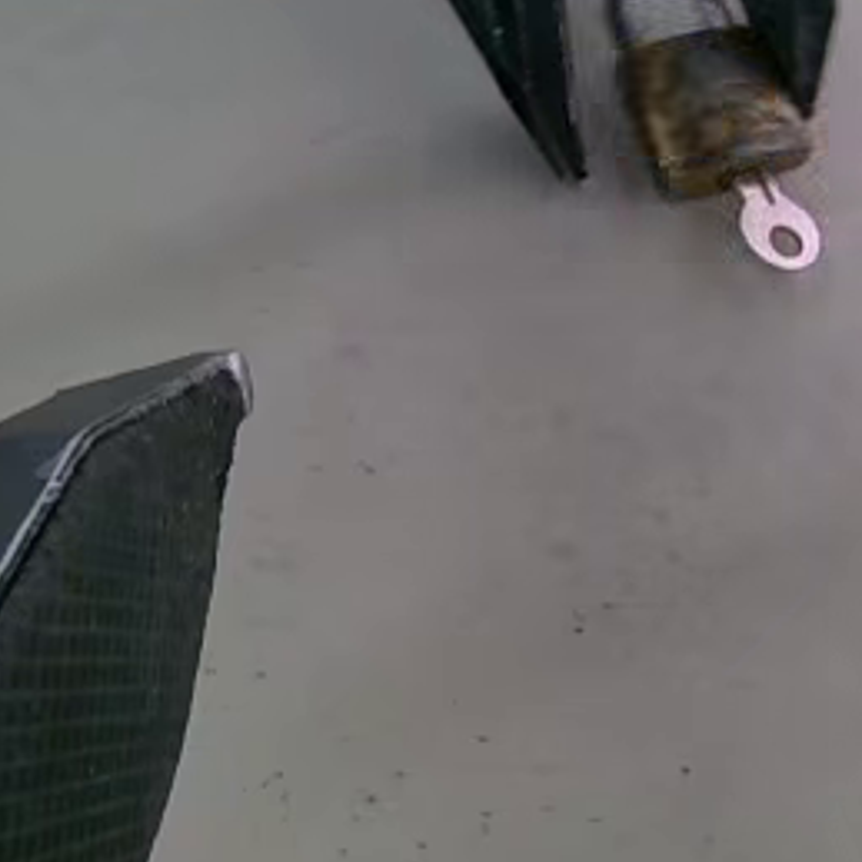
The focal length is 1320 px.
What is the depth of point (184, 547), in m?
0.088
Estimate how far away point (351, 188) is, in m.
0.196
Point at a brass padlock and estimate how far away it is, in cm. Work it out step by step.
Position in the image: (723, 131)
Endpoints: (645, 151), (779, 84)
Apparent size = sqrt((779 - 645)**2 + (151 - 84)**2) = 150 px
Physical size ~ 2.3 cm
Depth = focal length * physical size / apparent size = 1320 * 2.3 / 150 = 20.2 cm
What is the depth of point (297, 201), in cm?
19.4
